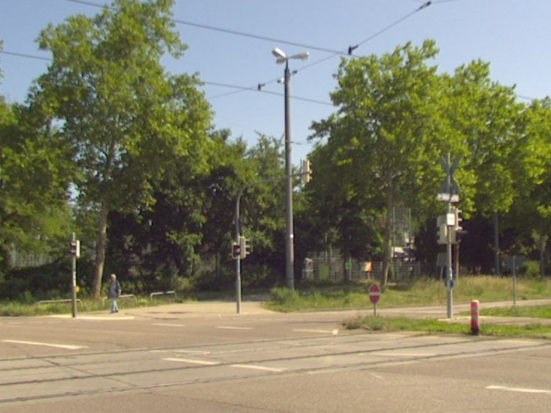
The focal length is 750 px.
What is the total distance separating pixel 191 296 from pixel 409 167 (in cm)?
1297

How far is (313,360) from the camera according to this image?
12.8 m

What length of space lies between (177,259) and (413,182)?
14.7 metres

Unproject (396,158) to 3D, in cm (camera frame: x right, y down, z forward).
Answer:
(613, -235, 3893)

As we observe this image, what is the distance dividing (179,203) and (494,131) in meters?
18.9

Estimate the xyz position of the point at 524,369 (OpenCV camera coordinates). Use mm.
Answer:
(3636, 2331, 10993)

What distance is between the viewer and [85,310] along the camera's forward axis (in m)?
31.5

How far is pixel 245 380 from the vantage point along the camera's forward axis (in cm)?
1024

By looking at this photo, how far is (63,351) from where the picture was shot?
1467cm

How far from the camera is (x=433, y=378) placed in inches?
404

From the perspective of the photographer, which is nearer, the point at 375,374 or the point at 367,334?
the point at 375,374

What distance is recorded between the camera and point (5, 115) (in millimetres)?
42187

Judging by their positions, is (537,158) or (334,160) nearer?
(334,160)

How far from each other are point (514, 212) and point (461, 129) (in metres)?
16.7

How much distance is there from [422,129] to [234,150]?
37.7 feet

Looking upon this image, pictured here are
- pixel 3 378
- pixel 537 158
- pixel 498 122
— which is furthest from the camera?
pixel 537 158

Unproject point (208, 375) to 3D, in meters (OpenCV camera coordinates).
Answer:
(-1.01, 2.47, 11.10)

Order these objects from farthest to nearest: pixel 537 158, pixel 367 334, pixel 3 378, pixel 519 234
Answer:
pixel 519 234
pixel 537 158
pixel 367 334
pixel 3 378

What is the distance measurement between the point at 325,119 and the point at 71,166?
681 inches

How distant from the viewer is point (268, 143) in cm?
5159

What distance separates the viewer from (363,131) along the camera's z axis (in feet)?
131

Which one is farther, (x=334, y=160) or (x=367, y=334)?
(x=334, y=160)

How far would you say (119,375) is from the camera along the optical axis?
36.5 feet
